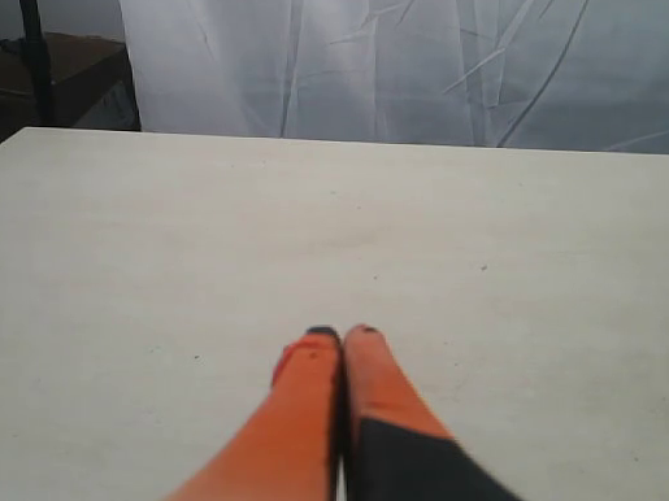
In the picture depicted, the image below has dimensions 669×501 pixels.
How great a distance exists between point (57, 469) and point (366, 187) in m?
0.350

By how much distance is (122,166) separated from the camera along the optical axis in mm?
621

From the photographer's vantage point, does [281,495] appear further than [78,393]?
No

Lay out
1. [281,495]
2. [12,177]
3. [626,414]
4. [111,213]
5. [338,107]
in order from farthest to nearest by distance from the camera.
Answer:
[338,107] > [12,177] > [111,213] > [626,414] > [281,495]

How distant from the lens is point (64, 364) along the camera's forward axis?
1.288 ft

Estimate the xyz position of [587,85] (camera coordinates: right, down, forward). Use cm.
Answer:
(30.0, -19.6, 74.7)

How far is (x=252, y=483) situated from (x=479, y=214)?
0.498m

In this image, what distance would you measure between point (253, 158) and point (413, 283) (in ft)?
0.825

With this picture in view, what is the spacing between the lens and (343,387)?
102mm

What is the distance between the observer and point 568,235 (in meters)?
0.520

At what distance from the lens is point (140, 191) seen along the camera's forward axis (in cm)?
57.7

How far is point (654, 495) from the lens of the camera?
32.2 cm

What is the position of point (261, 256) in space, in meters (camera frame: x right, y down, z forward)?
(-0.056, 0.004, 0.491)

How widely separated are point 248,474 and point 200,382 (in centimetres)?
32.0

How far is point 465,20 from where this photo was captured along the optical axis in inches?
28.37

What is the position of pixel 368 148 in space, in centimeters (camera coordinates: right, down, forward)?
(3.5, -10.7, 66.2)

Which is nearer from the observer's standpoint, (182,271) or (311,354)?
(311,354)

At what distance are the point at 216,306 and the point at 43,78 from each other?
19.68 inches

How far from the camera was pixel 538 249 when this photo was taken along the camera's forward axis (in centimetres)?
50.3

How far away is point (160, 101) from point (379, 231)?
0.397m

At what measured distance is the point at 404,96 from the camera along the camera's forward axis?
2.546 feet

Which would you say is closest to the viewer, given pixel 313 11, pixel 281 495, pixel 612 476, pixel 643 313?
pixel 281 495
